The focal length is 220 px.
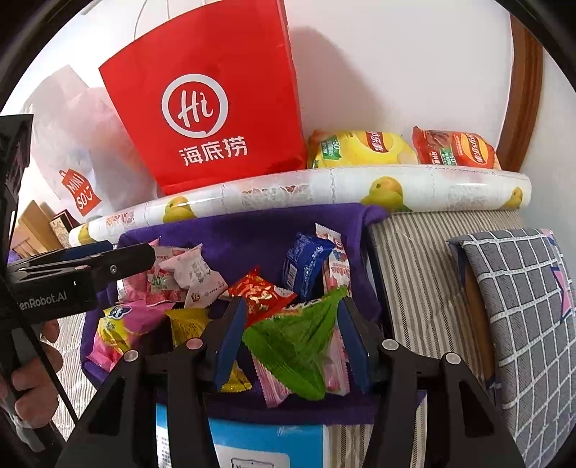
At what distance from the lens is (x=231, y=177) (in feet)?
0.92

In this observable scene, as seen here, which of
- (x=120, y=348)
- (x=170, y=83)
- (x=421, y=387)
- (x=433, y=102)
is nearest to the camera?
(x=421, y=387)

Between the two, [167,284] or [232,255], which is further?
[232,255]

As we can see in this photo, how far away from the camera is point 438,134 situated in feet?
0.89

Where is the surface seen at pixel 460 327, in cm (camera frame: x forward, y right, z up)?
(16.6, 17.0, -8.3)

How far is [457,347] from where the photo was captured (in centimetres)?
15.5

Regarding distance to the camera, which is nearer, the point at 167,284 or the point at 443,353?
the point at 443,353

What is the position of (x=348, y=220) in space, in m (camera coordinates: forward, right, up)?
(0.221, 0.057, 0.025)

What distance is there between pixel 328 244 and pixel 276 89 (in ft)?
0.55

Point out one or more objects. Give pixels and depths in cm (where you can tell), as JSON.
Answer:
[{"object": "blue-and-white box", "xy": [266, 446]}, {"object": "red chip bag", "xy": [457, 147], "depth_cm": 26.6}, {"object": "green packet", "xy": [298, 341], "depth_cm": 12.7}, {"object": "yellow chip bag", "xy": [364, 147], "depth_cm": 27.9}, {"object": "grey checked cushion", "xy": [521, 306]}, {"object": "blue packet", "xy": [306, 262], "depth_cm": 18.6}]

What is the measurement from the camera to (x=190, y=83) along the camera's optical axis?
0.562ft

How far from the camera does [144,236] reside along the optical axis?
262mm

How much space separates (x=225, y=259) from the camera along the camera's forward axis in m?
0.25

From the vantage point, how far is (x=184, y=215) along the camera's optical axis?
9.82 inches

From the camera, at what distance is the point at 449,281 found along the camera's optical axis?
200 millimetres

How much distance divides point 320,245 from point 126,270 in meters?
0.15

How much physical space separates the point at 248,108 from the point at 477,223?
0.34 meters

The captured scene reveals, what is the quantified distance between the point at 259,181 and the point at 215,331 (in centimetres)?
18.6
